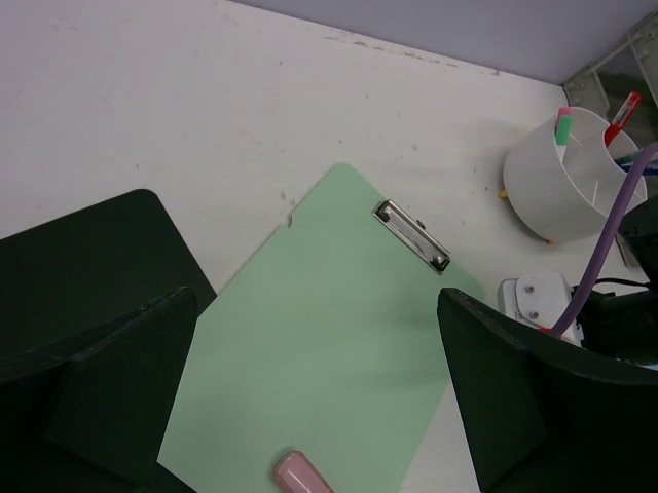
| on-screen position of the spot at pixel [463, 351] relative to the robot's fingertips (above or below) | below |
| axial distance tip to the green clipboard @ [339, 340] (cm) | 8.2 |
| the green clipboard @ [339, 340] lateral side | right |
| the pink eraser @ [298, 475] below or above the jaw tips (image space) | below |
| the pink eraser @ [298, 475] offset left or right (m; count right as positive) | -0.018 |
